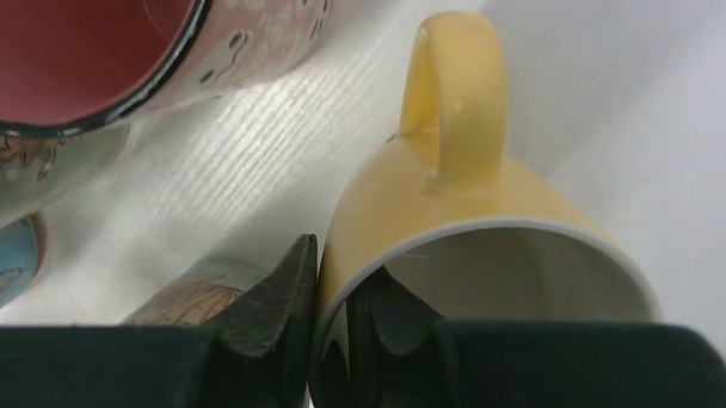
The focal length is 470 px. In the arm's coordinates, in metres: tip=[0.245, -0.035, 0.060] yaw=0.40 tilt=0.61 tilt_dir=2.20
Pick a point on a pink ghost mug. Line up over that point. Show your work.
Pink ghost mug: pixel (106, 12)
Going straight down, the gripper lands at: (356, 193)
Offset right in the picture ≈ -0.082 m
Offset up in the picture ≈ 0.074 m
Picture right, in the arm's axes = (cos(yaw), sin(yaw)) = (cos(0.40), sin(0.40)) = (0.921, 0.389)
Picture up, in the arm's axes = (-sin(yaw), cos(yaw)) = (-0.389, 0.921)
Move = offset right · picture right + offset up · picture up = -0.082 · (0.921, 0.389) + 0.074 · (-0.389, 0.921) = (-0.104, 0.036) m
New position = tip + move = (0.245, -0.035) + (-0.104, 0.036) = (0.141, 0.001) m
Length of the move = √((-0.104)² + 0.036²) = 0.110 m
Lined up before the move (within 0.02 m)? 0.110 ≥ 0.02, so no
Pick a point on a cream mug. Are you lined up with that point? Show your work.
Cream mug: pixel (443, 209)
Going straight down, the gripper lands at: (356, 193)
Offset right in the picture ≈ 0.030 m
Offset up in the picture ≈ 0.028 m (measured in the arm's xy plane; from this camera angle, the point appears below the landing spot)
Picture right, in the arm's axes = (cos(yaw), sin(yaw)) = (cos(0.40), sin(0.40)) = (0.921, 0.389)
Picture up, in the arm's axes = (-sin(yaw), cos(yaw)) = (-0.389, 0.921)
Move = offset right · picture right + offset up · picture up = 0.030 · (0.921, 0.389) + 0.028 · (-0.389, 0.921) = (0.017, 0.037) m
New position = tip + move = (0.245, -0.035) + (0.017, 0.037) = (0.262, 0.002) m
Length of the move = √(0.017² + 0.037²) = 0.041 m
Lined up (within 0.02 m)? 0.041 ≥ 0.02, so no
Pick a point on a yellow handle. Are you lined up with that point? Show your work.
Yellow handle: pixel (456, 90)
Going straight down, the gripper lands at: (356, 193)
Offset right in the picture ≈ 0.031 m
Offset up in the picture ≈ 0.053 m
Picture right, in the arm's axes = (cos(yaw), sin(yaw)) = (cos(0.40), sin(0.40)) = (0.921, 0.389)
Picture up, in the arm's axes = (-sin(yaw), cos(yaw)) = (-0.389, 0.921)
Move = offset right · picture right + offset up · picture up = 0.031 · (0.921, 0.389) + 0.053 · (-0.389, 0.921) = (0.008, 0.061) m
New position = tip + move = (0.245, -0.035) + (0.008, 0.061) = (0.253, 0.026) m
Length of the move = √(0.008² + 0.061²) = 0.062 m
Lined up (within 0.02 m)? 0.062 ≥ 0.02, so no
